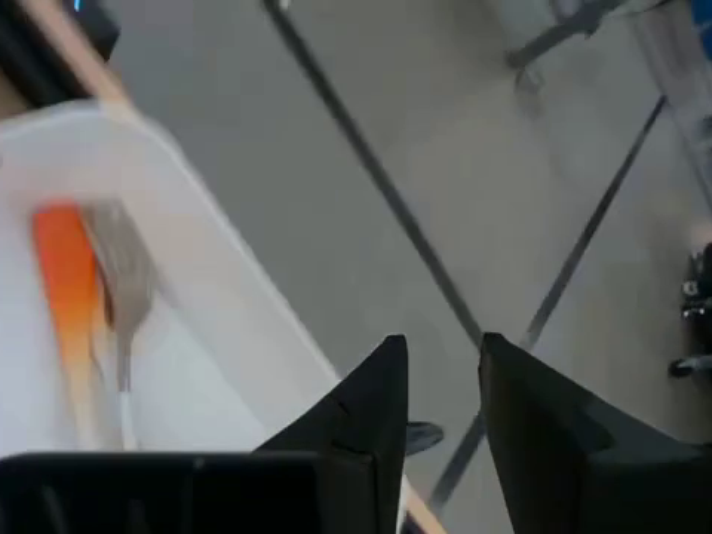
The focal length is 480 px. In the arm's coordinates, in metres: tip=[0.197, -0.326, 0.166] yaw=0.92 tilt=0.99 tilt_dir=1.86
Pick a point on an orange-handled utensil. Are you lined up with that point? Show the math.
Orange-handled utensil: pixel (73, 321)
Where the gripper would land if lowered vertically: (189, 404)
Gap right in the picture ≈ -0.054 m
Gap up in the picture ≈ 0.029 m
Picture right, in the arm's axes = (cos(yaw), sin(yaw)) = (cos(0.92), sin(0.92)) = (0.606, 0.796)
Picture up, in the arm's axes = (-sin(yaw), cos(yaw)) = (-0.796, 0.606)
Move = gap right × picture right + gap up × picture up = -0.054 × (0.606, 0.796) + 0.029 × (-0.796, 0.606) = (-0.056, -0.025) m
New position = tip + move = (0.197, -0.326) + (-0.056, -0.025) = (0.141, -0.351) m
Distance to move = √((-0.056)² + (-0.025)²) = 0.061 m
Lined up (within 0.02 m)? 0.061 ≥ 0.02, so no
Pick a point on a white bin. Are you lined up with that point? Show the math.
White bin: pixel (214, 401)
Where the gripper would land if lowered vertically: (189, 404)
Gap right in the picture ≈ 0.011 m
Gap up in the picture ≈ 0.002 m
Picture right, in the arm's axes = (cos(yaw), sin(yaw)) = (cos(0.92), sin(0.92)) = (0.606, 0.796)
Picture up, in the arm's axes = (-sin(yaw), cos(yaw)) = (-0.796, 0.606)
Move = gap right × picture right + gap up × picture up = 0.011 × (0.606, 0.796) + 0.002 × (-0.796, 0.606) = (0.005, 0.010) m
New position = tip + move = (0.197, -0.326) + (0.005, 0.010) = (0.202, -0.316) m
Distance to move = √(0.005² + 0.010²) = 0.011 m
Lined up (within 0.02 m)? 0.011 < 0.02, so yes
